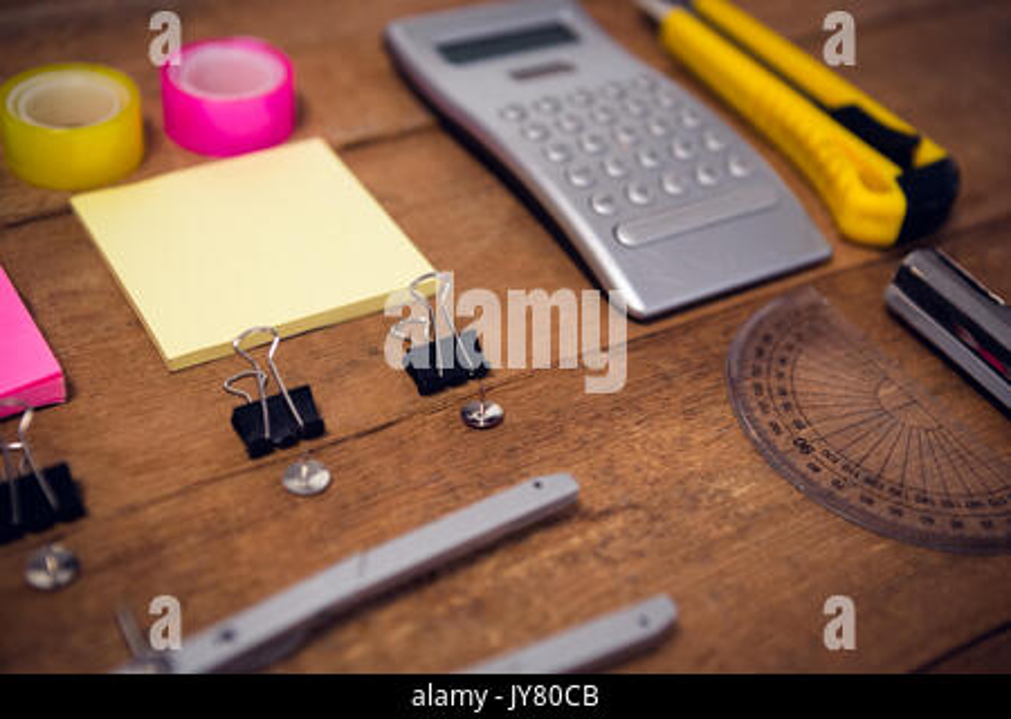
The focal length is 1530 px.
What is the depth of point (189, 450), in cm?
38.6
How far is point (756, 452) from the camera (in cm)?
39.8
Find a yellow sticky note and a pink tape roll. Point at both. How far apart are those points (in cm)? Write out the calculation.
Yellow sticky note: at (250, 248), depth ~ 43.4 cm
Pink tape roll: at (228, 97), depth ~ 45.4 cm
Offset in the image plane ~ 4.7 cm
Depth offset = 45.4 - 43.4 = 2.0 cm
Distance = sqrt(offset in the image plane**2 + depth offset**2) = sqrt(4.7**2 + 2.0**2) = 5.1 cm
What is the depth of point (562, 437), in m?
0.398
